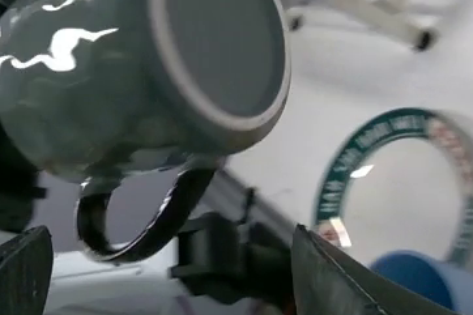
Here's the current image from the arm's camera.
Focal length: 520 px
Q1. Suppose the mug near (141, 60) stays put and the cup near (437, 281) gets nudged toward it. Seen from the camera, does the cup near (437, 281) slide right or left?
A1. Left.

Q2. Which half of the frame is the worse place to drop a tool that must not touch the mug near (141, 60), left or right?
A2. Left.

Q3. If y grows downward from the top of the photo, does the cup near (437, 281) have a smaller y than the mug near (141, 60)?
A3. No.

Q4. If this photo were rotated a quarter turn clockwise, which part would the cup near (437, 281) end up in, bottom or top?
A4. Bottom.

Q5. Suppose we store range-from-camera for the mug near (141, 60) and the cup near (437, 281). Which gets the minimum of the two ranges, the cup near (437, 281) or the mug near (141, 60)?
A5. The mug.

